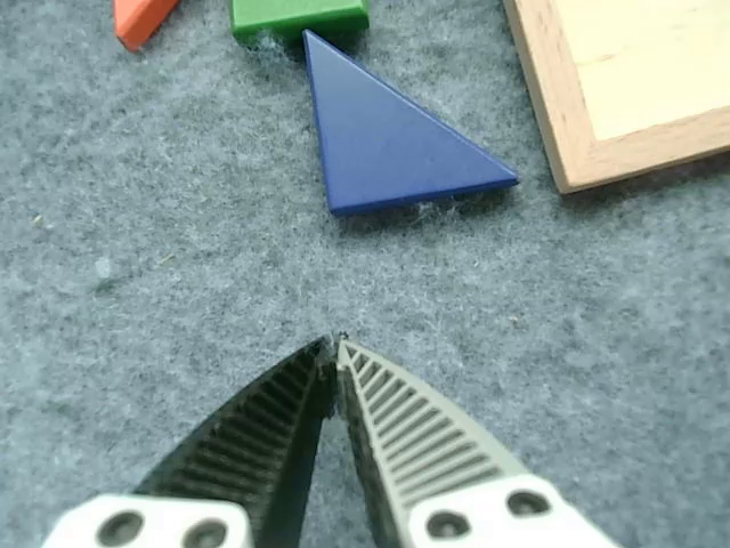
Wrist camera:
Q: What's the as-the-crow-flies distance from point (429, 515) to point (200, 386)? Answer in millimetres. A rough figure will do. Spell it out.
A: eighty-five millimetres
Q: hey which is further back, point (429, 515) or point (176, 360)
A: point (176, 360)
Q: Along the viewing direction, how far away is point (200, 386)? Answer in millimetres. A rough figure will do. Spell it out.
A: one hundred thirty-eight millimetres
